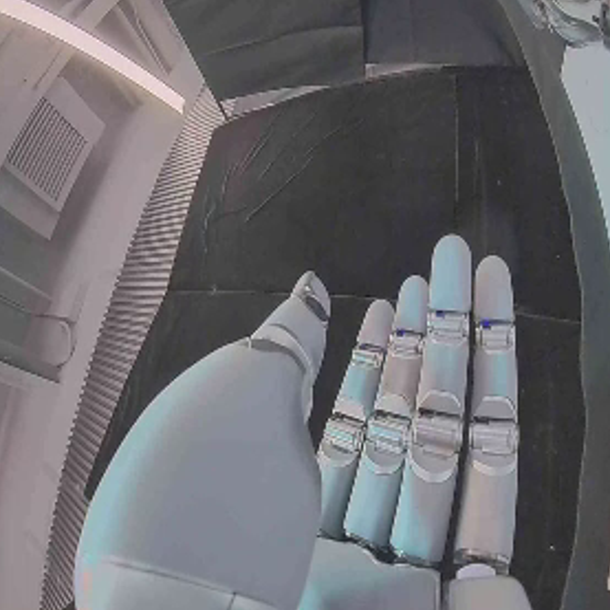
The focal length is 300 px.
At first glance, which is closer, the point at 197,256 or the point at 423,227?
the point at 423,227

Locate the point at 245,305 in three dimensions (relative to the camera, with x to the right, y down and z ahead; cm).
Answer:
(-19.3, -0.2, 96.4)

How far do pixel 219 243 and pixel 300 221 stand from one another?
1.153 feet

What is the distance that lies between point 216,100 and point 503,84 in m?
1.231

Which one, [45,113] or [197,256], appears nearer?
[197,256]

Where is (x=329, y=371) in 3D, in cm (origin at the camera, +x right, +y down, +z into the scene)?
(6.1, 13.1, 73.9)

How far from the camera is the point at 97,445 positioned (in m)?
1.059

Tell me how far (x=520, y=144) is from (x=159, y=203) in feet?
5.461

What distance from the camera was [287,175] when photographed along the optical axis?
43.42 inches

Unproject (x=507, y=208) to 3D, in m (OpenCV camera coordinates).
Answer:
(0.554, -0.229, 0.718)

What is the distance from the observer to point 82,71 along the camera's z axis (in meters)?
1.630

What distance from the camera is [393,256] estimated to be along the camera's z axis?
2.639ft

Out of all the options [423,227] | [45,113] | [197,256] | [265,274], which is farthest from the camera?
[45,113]

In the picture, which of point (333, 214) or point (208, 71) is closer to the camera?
point (333, 214)

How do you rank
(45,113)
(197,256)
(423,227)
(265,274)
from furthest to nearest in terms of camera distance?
1. (45,113)
2. (197,256)
3. (265,274)
4. (423,227)

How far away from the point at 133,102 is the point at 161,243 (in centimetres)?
148.3

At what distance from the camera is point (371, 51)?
109.2 cm

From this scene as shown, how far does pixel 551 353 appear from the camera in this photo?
58.1 cm

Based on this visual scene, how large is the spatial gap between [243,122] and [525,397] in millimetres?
1430

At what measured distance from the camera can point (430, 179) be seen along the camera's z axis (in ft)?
2.752

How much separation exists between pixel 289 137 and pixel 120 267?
108.6 centimetres

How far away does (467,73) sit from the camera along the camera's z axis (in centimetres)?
94.3

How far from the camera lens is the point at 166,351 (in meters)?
1.044
